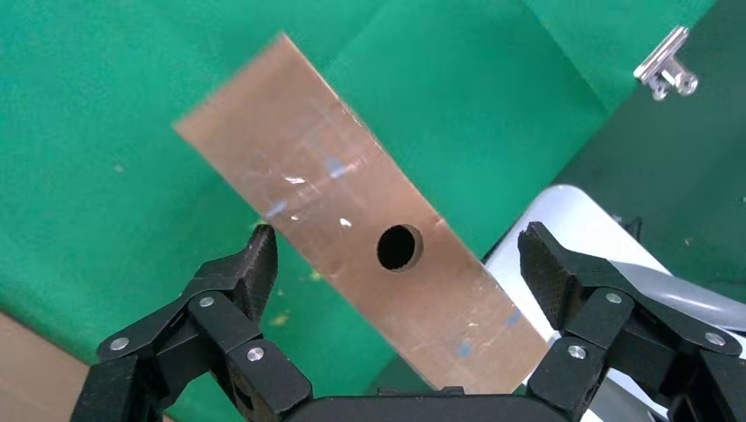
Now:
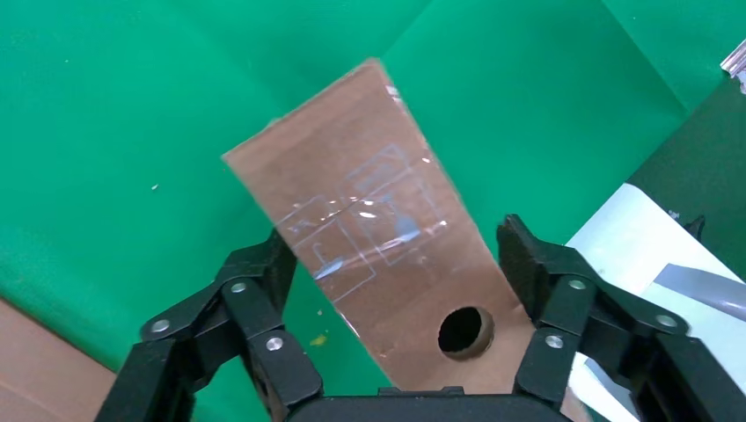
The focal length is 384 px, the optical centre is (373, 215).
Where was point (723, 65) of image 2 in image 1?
[636, 73]
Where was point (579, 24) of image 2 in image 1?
[513, 31]
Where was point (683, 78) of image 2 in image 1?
[603, 82]
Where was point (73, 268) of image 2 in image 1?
[33, 251]
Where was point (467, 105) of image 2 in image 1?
[417, 100]
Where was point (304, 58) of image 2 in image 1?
hidden
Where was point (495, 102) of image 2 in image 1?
[442, 98]
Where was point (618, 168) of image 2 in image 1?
[553, 160]
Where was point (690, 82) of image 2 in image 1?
[609, 85]
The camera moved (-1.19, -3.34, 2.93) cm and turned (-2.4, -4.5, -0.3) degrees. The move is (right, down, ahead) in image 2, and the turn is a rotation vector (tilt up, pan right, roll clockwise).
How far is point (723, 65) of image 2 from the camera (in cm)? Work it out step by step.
Match in image 1: (636, 73)
Lens distortion: small
Corrected for the turn = (636, 73) rotated by (2.4, 4.5, 0.3) degrees = (689, 47)
Parallax in x = 689 − 723 = -34 px
Pixels from centre = 689 − 373 = 316 px
Depth = (focal length × move right − pixels from centre × move ahead) / parallax = (384 × (-1.19) − 316 × 2.93) / (-34) = (-456.96 − 925.88) / (-34) = -1382.84 / (-34) = 40.7 cm
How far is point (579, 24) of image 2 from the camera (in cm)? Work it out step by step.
Match in image 1: (513, 31)
Lens distortion: small
Corrected for the turn = (513, 31) rotated by (2.4, 4.5, 0.3) degrees = (553, 5)
Parallax in x = 553 − 579 = -26 px
Pixels from centre = 553 − 373 = 180 px
Depth = (focal length × move right − pixels from centre × move ahead) / parallax = (384 × (-1.19) − 180 × 2.93) / (-26) = (-456.96 − 527.4) / (-26) = -984.36 / (-26) = 37.9 cm
